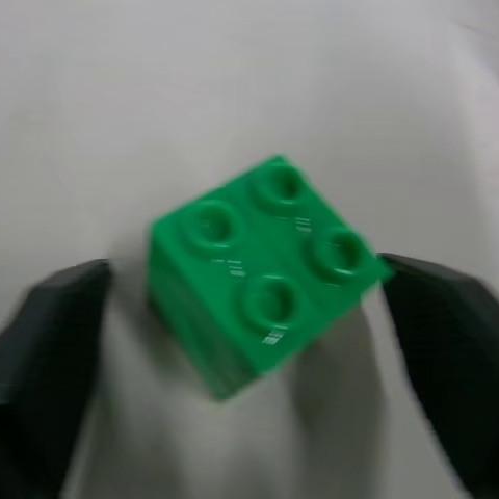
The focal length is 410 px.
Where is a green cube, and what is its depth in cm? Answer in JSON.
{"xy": [256, 265], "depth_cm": 7.9}
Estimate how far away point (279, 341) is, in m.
0.071
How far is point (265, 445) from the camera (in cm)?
9.0
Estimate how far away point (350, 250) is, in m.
0.082
